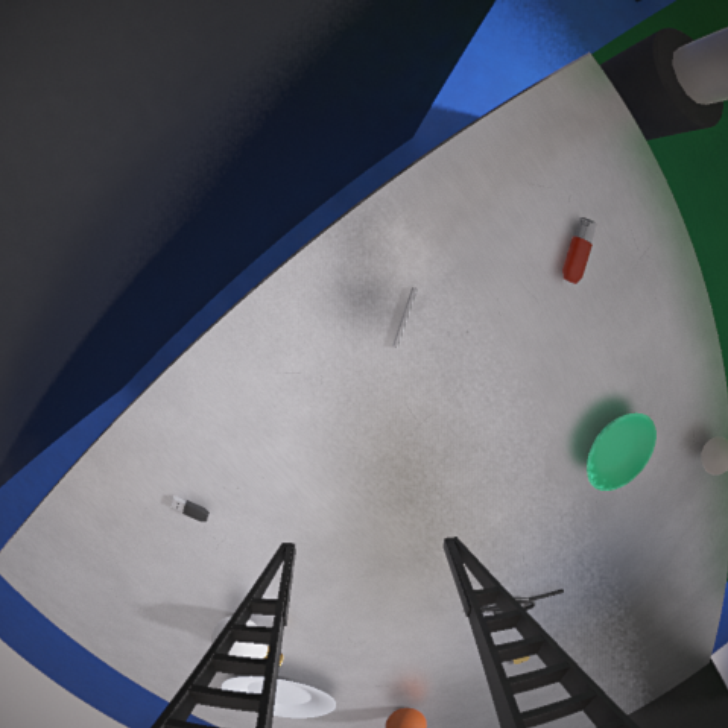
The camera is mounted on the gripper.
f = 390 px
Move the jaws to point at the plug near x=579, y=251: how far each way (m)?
right: 0.154, then up: 0.103
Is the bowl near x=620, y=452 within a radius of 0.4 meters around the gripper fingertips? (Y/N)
Y
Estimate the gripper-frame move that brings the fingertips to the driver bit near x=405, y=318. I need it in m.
right: 0.034, then up: 0.050, then forward: 0.156
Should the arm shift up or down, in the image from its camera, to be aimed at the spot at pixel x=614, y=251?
up
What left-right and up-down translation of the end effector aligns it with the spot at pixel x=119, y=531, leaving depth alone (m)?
left: 0.240, then down: 0.175
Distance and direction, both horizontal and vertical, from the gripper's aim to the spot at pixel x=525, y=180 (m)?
right: 0.115, then up: 0.148
